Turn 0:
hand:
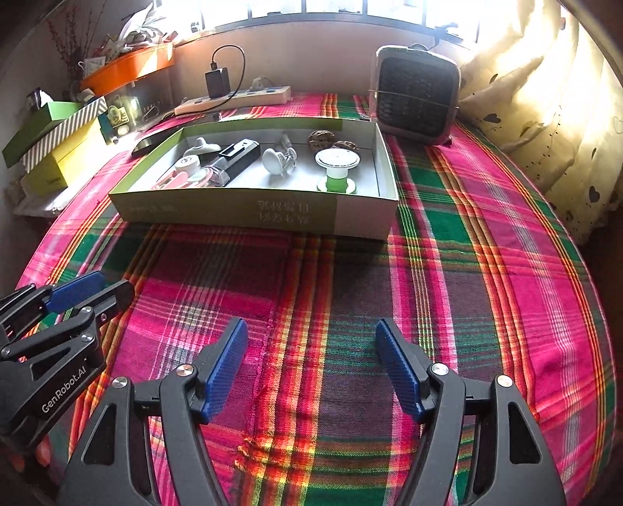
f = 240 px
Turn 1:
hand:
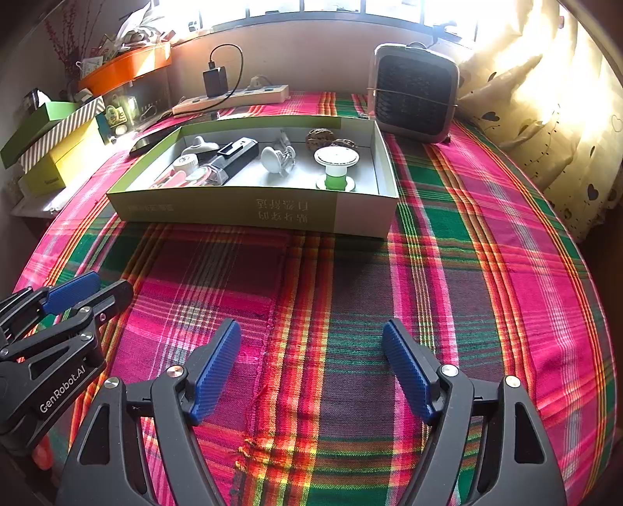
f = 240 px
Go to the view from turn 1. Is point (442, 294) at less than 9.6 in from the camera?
yes

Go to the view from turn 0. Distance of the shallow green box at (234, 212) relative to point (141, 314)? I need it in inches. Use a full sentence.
The direct distance between point (141, 314) and the shallow green box at (234, 212) works out to 3.7 in.

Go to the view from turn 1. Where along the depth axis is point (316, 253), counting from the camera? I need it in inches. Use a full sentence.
The scene depth at point (316, 253) is 6.0 in.

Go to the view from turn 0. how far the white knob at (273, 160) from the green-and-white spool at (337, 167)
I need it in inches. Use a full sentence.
The straight-line distance between the white knob at (273, 160) and the green-and-white spool at (337, 167) is 2.6 in.

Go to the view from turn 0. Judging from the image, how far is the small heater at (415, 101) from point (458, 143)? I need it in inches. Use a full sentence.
Measured in 3D, the distance from the small heater at (415, 101) to point (458, 143) is 5.1 in.

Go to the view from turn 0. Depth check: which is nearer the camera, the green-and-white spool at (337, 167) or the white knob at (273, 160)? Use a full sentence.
Between the white knob at (273, 160) and the green-and-white spool at (337, 167), the nearer to the camera turns out to be the green-and-white spool.

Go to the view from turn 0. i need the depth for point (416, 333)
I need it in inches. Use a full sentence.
From the lens, point (416, 333) is about 4.7 in away.

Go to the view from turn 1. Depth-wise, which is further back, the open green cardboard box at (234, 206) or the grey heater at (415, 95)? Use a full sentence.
Looking at the open green cardboard box at (234, 206) and the grey heater at (415, 95), the one further back is the grey heater.

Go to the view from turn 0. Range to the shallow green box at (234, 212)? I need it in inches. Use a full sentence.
The shallow green box at (234, 212) lies at roughly 6.2 in from the camera.

